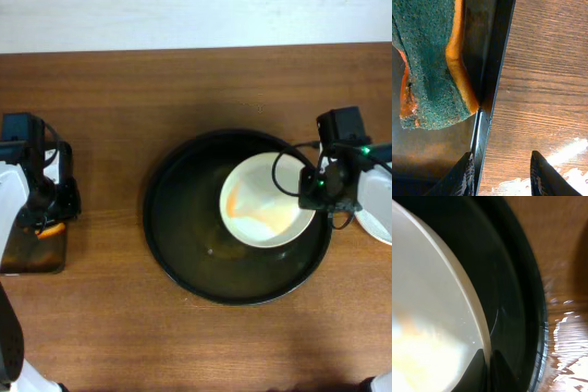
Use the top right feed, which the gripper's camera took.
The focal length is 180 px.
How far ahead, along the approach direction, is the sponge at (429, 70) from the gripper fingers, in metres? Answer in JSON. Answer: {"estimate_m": 0.038}
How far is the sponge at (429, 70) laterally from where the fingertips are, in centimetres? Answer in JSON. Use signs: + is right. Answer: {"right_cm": -4.6}
